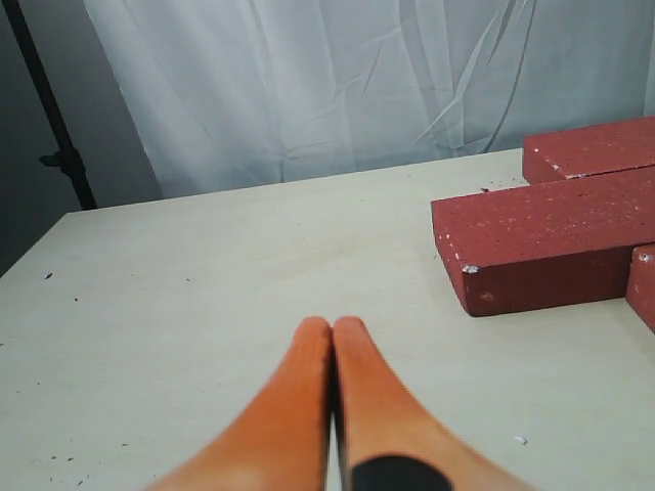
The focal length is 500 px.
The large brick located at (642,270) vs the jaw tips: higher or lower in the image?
higher

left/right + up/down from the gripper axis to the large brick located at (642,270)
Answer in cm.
22.1 centimeters to the right / 8.5 centimeters down

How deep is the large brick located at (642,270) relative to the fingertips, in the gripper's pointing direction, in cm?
22.2 centimeters

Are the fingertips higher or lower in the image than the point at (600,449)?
higher

